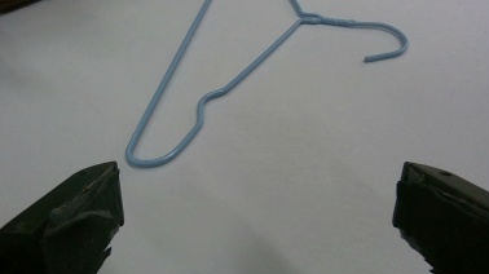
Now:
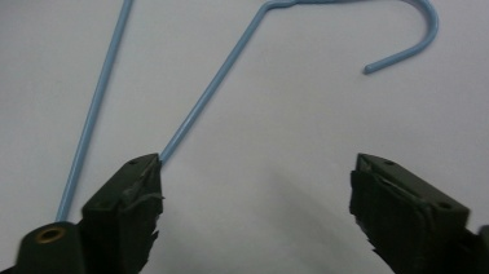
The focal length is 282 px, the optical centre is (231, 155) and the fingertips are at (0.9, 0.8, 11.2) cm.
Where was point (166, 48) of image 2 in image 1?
[230, 34]
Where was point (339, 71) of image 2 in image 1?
[348, 60]
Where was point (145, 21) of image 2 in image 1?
[217, 18]
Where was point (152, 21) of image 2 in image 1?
[221, 19]
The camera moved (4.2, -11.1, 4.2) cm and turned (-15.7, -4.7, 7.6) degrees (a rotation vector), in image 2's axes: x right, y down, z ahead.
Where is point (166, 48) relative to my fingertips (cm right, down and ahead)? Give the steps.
Match in image 1: (230, 34)
Lens distortion: small
With the camera's turn undone = (230, 34) rotated by (15.7, 4.7, -7.6) degrees = (230, -73)
Parallax in y = -73 - 48 = -121 px
Pixels from centre = -73 - 155 = -228 px
Depth = (focal length * move down - pixels from centre * move ahead) / parallax = (282 * (-11.1) - (-228) * 4.2) / (-121) = (-3130.2 - (-957.6)) / (-121) = -2172.6 / (-121) = 18.0 cm
Right of the camera = (x - centre x) * depth / focal length = (166 - 231) * 18.0 / 282 = -4.1 cm
Down from the camera = (y - centre y) * depth / focal length = (48 - 155) * 18.0 / 282 = -6.8 cm
From the fingertips = (right, down, depth) - fingertips = (-4.1, -6.8, 18.0) - (0.9, 0.8, 11.2) = (-5.0, -7.6, 6.8) cm
Between the fingers? no
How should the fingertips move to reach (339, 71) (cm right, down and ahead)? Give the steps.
Match in image 1: (348, 60)
Lens distortion: small
With the camera's turn undone = (348, 60) rotated by (15.7, 4.7, -7.6) degrees = (375, -65)
Parallax in y = -65 - 71 = -136 px
Pixels from centre = -65 - 155 = -220 px
Depth = (focal length * move down - pixels from centre * move ahead) / parallax = (282 * (-11.1) - (-220) * 4.2) / (-136) = (-3130.2 - (-924)) / (-136) = -2206.2 / (-136) = 16.2 cm
Right of the camera = (x - centre x) * depth / focal length = (339 - 231) * 16.2 / 282 = 6.2 cm
Down from the camera = (y - centre y) * depth / focal length = (71 - 155) * 16.2 / 282 = -4.8 cm
From the fingertips = (right, down, depth) - fingertips = (6.2, -4.8, 16.2) - (0.9, 0.8, 11.2) = (5.3, -5.6, 5.0) cm
Between the fingers? no
